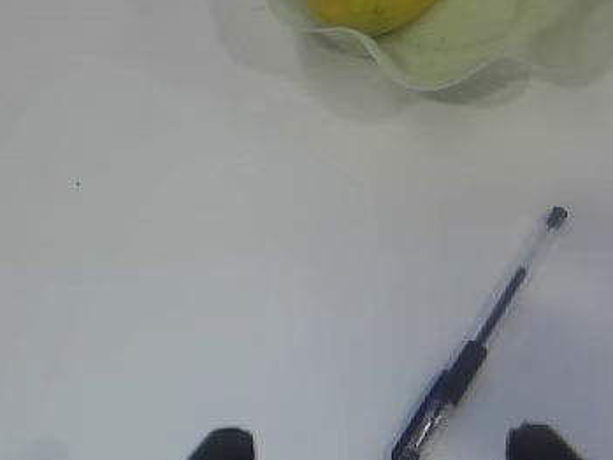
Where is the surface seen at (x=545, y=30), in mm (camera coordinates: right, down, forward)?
(128, -107, 462)

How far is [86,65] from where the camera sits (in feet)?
1.549

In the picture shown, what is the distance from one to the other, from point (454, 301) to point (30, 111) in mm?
238

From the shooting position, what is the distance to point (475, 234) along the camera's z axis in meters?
0.409

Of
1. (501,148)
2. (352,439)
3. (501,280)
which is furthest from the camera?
(501,148)

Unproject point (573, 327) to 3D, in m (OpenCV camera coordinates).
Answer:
(0.121, 0.044, 0.382)

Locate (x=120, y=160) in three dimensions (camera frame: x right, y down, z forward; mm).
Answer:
(-93, -34, 442)

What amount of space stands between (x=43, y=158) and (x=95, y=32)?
83 millimetres

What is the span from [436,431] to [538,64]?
20.9cm

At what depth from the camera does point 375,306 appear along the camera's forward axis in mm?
393

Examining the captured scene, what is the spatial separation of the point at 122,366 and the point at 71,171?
109 millimetres

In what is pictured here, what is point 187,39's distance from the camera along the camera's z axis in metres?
0.478

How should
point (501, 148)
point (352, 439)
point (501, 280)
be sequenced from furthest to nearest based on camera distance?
1. point (501, 148)
2. point (501, 280)
3. point (352, 439)

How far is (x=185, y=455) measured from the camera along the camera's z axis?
1.201 ft

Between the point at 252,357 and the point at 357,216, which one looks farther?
the point at 357,216

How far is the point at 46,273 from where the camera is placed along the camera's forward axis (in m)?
0.413

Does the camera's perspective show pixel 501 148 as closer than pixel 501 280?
No

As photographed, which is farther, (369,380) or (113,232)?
(113,232)

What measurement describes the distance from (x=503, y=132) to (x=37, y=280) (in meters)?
0.237

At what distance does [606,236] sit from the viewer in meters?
0.404

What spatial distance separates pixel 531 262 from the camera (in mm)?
400

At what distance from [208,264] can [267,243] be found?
3.0 cm

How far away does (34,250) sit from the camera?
1.377 feet
